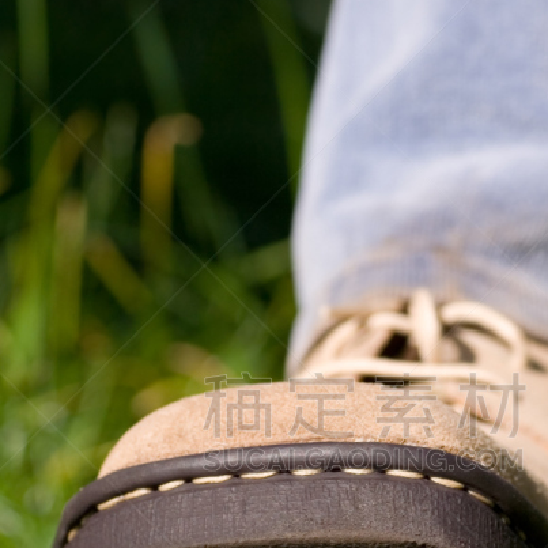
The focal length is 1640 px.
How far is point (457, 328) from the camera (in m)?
0.394
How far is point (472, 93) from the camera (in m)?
0.406
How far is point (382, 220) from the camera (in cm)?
41.3
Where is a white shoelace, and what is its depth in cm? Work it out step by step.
Pixel: (422, 339)
Edges: (313, 350), (525, 339)
Apparent span = √((525 − 313)² + (350 − 339)²) = 212 px
Physical span ≈ 5.0 cm
Distance from the camera = focal length × physical span / apparent span = 1640 × 5.0 / 212 = 38.7 cm
